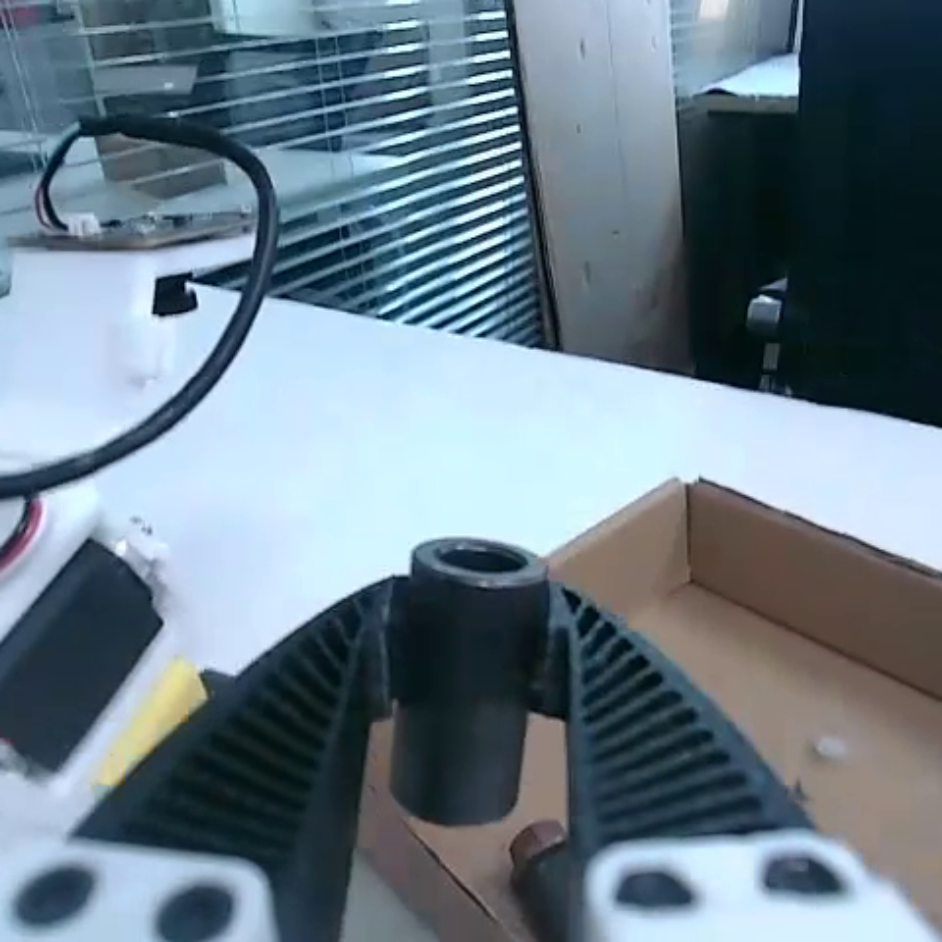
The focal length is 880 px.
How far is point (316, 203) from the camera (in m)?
0.765
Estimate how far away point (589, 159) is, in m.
1.013
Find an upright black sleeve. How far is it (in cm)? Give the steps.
Pixel: (468, 678)
Opposite edges: (445, 825), (483, 541)
Apparent size = sqrt((483 - 445)**2 + (825 - 541)**2) = 287 px
Physical size ~ 4.0 cm
Depth = focal length * physical size / apparent size = 880 * 4.0 / 287 = 12.3 cm
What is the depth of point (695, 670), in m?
0.284
